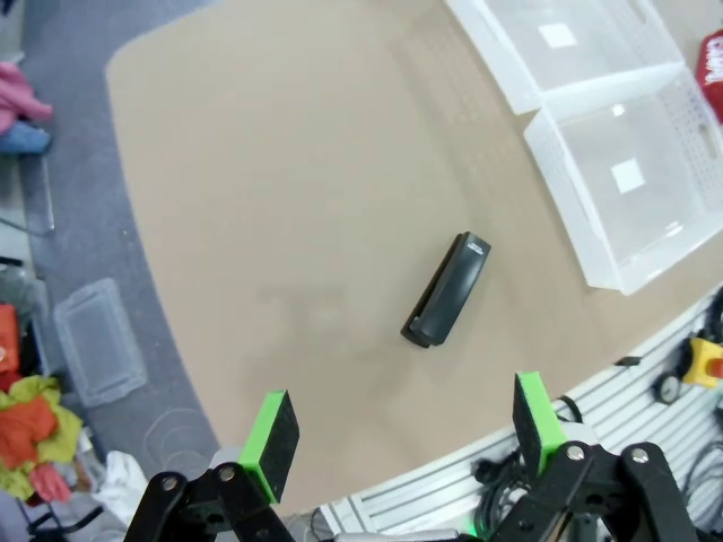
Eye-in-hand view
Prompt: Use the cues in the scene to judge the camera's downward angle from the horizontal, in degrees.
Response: 85

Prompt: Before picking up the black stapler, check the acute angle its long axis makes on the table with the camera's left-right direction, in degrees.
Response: 59

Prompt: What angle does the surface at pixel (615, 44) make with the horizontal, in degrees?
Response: 2

